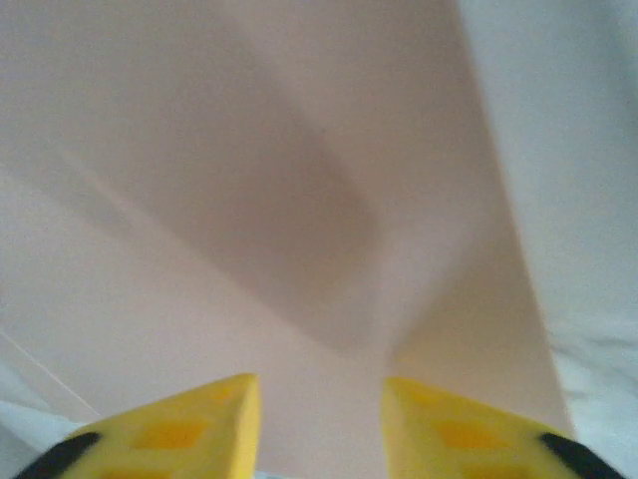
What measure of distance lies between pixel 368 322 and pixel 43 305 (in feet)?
0.473

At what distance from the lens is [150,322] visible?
0.130m

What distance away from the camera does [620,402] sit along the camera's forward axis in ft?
0.234

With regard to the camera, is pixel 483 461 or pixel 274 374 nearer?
pixel 483 461

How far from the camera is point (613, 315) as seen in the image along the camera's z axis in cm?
6.2

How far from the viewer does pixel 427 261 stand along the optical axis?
70mm

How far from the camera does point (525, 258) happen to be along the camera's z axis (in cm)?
6.2

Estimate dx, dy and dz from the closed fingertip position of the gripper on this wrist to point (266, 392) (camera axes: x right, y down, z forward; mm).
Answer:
(-18, 13, 35)

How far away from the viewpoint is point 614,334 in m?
0.064

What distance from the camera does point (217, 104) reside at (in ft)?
0.218

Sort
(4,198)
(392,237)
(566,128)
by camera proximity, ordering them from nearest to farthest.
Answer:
1. (566,128)
2. (392,237)
3. (4,198)

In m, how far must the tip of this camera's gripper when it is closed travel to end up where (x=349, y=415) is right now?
0.029

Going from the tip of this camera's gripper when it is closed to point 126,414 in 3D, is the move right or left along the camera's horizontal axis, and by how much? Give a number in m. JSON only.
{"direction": "left", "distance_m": 0.036}

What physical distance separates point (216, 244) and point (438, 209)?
51 mm

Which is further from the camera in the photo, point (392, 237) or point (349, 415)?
point (349, 415)

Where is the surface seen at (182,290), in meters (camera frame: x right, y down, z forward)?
(-0.038, 0.013, 0.109)

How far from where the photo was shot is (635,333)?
0.062 meters

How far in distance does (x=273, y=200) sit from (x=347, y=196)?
0.015 meters

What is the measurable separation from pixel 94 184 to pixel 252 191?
46 mm

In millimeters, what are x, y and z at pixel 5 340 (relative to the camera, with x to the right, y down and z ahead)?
(-175, 55, 217)

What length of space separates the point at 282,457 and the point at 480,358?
115mm

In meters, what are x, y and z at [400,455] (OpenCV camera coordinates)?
(0.016, 0.041, 0.075)

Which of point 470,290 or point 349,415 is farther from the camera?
point 349,415

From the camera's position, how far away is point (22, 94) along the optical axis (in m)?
0.084

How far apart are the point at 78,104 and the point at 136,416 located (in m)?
0.062

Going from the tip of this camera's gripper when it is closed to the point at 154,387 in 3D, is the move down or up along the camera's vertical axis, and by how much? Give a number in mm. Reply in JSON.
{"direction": "down", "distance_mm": 27}

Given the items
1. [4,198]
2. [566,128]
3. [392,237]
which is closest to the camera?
[566,128]
